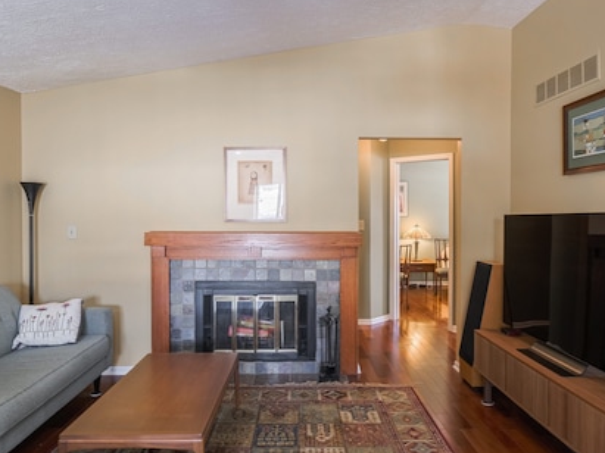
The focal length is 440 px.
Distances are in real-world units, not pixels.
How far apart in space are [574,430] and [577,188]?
5.00ft

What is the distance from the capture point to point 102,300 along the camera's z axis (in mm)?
3804

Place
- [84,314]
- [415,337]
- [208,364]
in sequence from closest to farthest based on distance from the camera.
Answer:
[208,364], [84,314], [415,337]

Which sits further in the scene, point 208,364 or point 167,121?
point 167,121

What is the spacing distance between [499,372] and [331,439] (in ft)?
3.84

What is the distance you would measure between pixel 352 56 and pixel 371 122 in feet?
1.92

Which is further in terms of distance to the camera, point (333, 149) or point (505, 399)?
point (333, 149)

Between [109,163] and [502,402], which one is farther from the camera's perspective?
[109,163]

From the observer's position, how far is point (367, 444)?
2.53 metres

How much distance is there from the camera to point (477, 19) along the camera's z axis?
354 cm

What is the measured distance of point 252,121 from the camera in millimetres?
3758

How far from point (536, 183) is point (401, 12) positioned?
164cm

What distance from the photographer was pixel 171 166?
3779 millimetres

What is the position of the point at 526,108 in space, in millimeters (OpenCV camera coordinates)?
(1778, -939, 3418)

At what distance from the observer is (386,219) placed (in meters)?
5.64

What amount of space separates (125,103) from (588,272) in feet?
11.8

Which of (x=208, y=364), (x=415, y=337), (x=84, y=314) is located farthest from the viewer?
(x=415, y=337)

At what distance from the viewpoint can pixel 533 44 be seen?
10.8 ft

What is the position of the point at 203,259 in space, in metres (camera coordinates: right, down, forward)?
(-0.82, 0.28, 3.70)

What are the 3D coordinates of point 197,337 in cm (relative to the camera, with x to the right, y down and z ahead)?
(-88, 94, 374)

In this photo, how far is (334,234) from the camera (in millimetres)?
3654

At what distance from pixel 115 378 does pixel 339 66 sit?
3248 mm

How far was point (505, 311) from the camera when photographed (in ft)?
9.93
